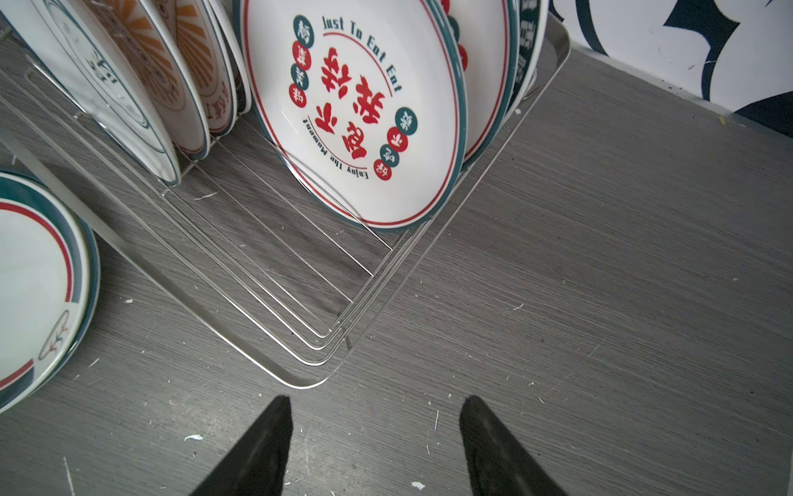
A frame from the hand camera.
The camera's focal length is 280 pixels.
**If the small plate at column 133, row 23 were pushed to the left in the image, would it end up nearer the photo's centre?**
no

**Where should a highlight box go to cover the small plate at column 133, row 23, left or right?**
left

